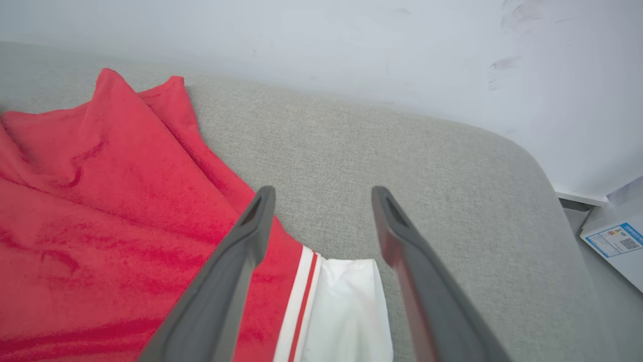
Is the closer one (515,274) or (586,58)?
(515,274)

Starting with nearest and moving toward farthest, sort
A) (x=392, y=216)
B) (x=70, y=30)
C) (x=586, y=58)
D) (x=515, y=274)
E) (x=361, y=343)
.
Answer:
(x=392, y=216) < (x=361, y=343) < (x=515, y=274) < (x=586, y=58) < (x=70, y=30)

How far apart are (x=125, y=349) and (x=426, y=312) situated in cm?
19.7

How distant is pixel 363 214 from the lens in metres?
0.239

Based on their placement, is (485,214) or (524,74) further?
(524,74)

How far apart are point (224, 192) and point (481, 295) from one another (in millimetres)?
246

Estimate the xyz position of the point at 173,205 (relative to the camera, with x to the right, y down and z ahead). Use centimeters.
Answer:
(-12.9, 2.5, 21.3)

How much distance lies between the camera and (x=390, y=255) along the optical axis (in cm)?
8.5

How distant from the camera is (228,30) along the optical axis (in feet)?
1.587

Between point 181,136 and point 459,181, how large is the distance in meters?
0.315

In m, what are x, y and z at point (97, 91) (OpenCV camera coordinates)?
(-0.242, -0.094, 0.256)

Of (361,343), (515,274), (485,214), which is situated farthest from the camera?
(485,214)

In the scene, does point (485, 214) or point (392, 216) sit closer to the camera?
point (392, 216)

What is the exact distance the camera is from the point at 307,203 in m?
0.238

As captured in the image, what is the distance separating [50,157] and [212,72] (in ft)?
1.329

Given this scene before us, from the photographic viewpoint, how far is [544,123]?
0.513m

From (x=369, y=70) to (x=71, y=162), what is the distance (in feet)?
1.576

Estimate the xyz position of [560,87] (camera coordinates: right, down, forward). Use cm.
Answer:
(46.2, -17.2, 44.7)

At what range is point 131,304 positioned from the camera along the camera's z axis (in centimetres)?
16.8

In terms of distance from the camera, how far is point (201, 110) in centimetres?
30.2

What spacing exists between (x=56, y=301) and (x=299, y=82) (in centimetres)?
51.2

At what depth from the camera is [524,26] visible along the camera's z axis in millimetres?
385

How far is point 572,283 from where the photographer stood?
0.759 feet
